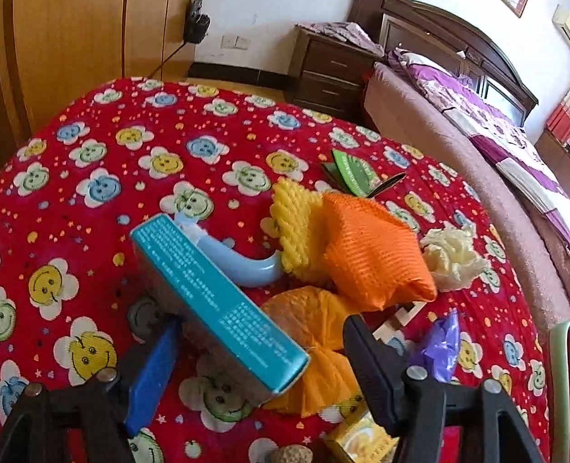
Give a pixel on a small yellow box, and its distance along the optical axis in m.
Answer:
(360, 445), 0.100 m

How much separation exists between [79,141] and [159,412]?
244 mm

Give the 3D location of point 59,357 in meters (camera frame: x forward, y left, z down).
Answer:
(0.100, 0.117, 0.065)

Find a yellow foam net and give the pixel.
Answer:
[299,231]

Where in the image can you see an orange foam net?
[379, 254]

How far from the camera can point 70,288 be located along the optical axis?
0.126 metres

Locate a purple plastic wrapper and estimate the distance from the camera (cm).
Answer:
(443, 345), 14.3 cm

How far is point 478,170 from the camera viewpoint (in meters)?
0.778

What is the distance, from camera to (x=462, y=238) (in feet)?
0.643

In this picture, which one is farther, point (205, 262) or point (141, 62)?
point (141, 62)

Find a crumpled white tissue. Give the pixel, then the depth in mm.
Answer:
[458,256], 181 mm

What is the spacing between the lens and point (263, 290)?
6.45 inches

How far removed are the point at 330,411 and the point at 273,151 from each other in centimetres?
22.1

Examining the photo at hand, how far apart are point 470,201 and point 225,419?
1.264 ft

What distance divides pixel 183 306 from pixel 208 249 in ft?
0.164

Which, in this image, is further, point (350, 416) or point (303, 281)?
point (303, 281)

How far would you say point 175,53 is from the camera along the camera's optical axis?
103.7cm

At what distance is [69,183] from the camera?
0.173m

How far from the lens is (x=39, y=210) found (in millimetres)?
149

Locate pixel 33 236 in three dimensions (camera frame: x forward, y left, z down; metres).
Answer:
(0.135, 0.173, 0.001)

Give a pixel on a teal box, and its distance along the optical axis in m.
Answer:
(219, 304), 0.101 m

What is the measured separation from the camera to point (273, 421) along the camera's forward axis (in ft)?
0.377

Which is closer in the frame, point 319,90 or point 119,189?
point 119,189
